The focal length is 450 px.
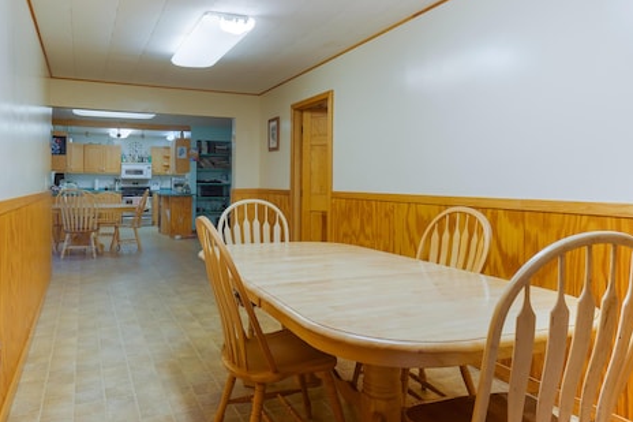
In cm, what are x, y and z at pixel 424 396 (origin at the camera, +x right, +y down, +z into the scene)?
(51, 89, 224)

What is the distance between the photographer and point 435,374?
98.7 inches

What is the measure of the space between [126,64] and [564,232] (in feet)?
13.2

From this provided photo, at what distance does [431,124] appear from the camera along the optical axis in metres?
3.05

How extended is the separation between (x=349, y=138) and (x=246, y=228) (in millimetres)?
1583

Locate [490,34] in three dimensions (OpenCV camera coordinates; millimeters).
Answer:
(982, -1005, 2596)

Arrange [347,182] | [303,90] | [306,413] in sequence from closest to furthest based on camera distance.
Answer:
[306,413]
[347,182]
[303,90]

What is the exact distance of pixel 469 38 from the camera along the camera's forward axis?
272 cm

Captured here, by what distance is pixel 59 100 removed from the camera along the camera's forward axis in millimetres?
4729

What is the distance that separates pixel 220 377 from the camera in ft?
7.78

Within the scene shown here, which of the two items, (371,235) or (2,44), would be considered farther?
(371,235)

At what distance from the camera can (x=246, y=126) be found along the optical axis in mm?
5830

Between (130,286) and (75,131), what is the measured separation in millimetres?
6889

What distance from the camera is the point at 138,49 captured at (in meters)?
3.84

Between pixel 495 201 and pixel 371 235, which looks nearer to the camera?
pixel 495 201

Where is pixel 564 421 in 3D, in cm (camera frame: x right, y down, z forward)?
(51, 43, 99)

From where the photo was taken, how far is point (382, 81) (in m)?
3.53

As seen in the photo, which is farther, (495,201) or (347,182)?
(347,182)

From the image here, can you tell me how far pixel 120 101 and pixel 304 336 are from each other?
477 centimetres

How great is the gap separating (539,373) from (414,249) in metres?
1.08

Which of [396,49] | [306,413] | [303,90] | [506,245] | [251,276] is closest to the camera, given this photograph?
[251,276]

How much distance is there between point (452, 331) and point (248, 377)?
712 mm

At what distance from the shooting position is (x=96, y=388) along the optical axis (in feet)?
7.15
